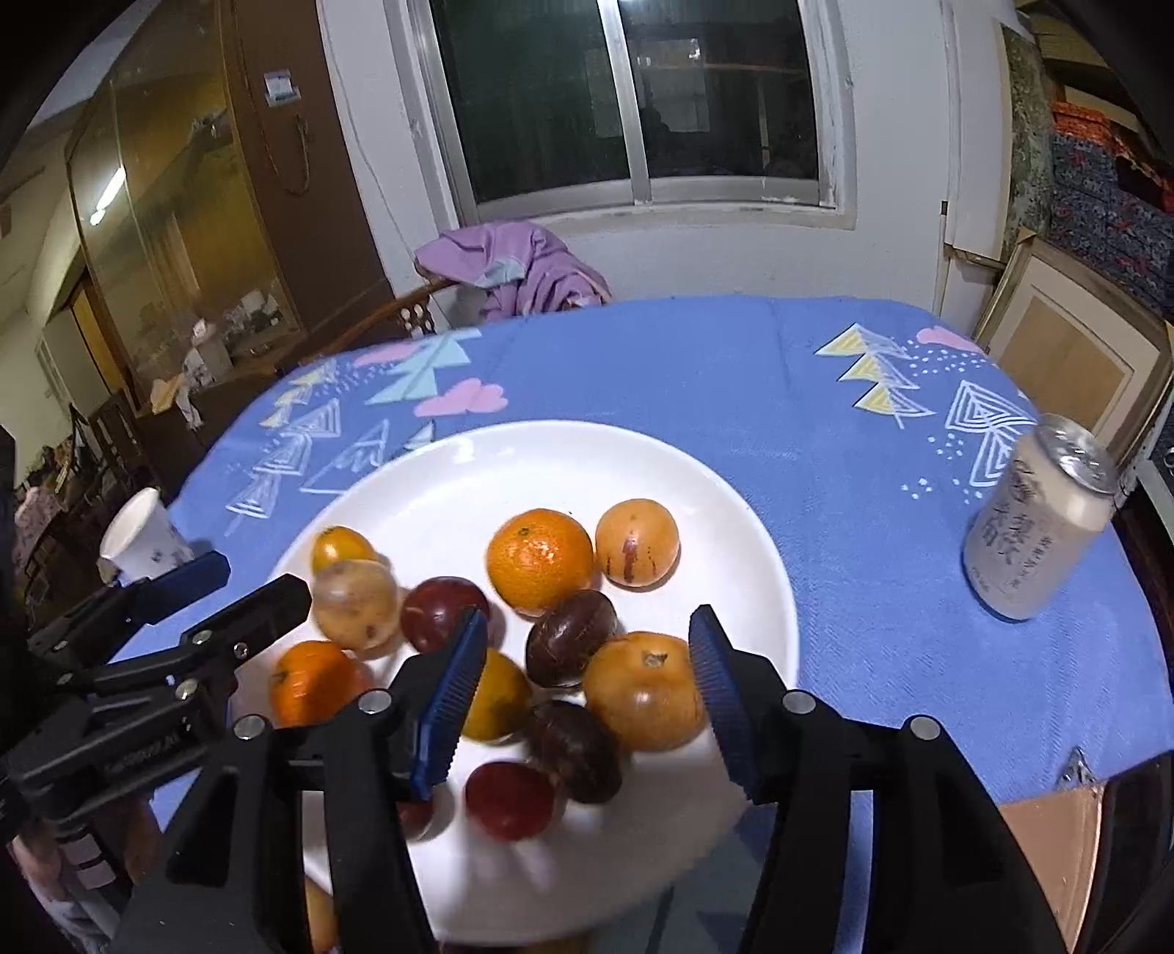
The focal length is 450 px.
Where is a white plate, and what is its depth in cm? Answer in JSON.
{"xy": [430, 511], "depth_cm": 25.7}
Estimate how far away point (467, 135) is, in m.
1.001
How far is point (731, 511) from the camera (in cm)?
19.5
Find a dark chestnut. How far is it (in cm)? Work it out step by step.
Location: (569, 634)
Edge pixels: (540, 618), (592, 655)
Size in the image = √((592 − 540)² + (655 − 618)²) = 64 px
True size ≈ 2.3 cm
Distance = focal length × true size ÷ size in the image = 450 × 2.3 ÷ 64 = 16.2 cm
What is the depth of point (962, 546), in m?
0.189
